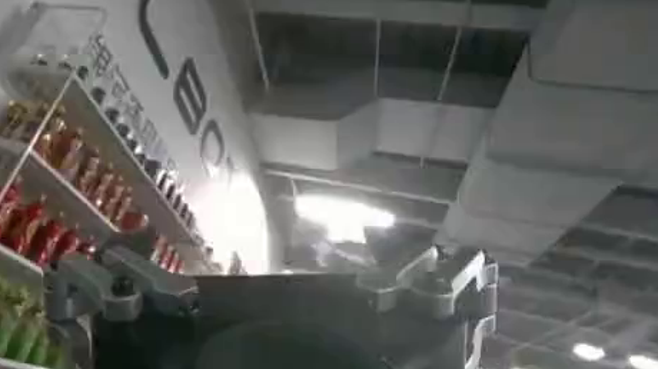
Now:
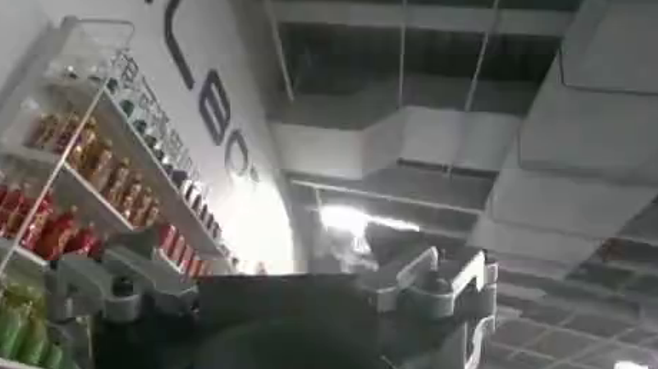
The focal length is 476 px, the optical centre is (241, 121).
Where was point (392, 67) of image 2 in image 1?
[368, 59]
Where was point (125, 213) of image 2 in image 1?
[96, 203]
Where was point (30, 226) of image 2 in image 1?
out of view
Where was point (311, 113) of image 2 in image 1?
[287, 104]
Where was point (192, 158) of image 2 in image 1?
[166, 147]
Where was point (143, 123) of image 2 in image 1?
[115, 112]
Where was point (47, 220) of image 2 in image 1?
[15, 210]
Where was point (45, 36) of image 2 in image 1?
[12, 22]
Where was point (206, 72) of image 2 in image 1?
[182, 61]
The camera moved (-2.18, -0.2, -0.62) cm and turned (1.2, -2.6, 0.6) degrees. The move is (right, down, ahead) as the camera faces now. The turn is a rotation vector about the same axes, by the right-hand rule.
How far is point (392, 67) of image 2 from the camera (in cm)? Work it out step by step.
In image 1: (368, 59)
Lens distortion: small
Without the rotation = (368, 59) rotated by (-1.2, 2.6, -0.6) degrees = (390, 67)
Shift in x = 390 − 392 = -2 px, too small to triangulate
Depth by eye ≈ 530.5 cm
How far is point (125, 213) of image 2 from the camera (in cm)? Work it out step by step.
In image 1: (96, 203)
Lens distortion: small
Without the rotation = (96, 203) rotated by (-1.2, 2.6, -0.6) degrees = (120, 214)
Shift in x = 120 − 125 = -5 px, too small to triangulate
Depth by eye ≈ 218.1 cm
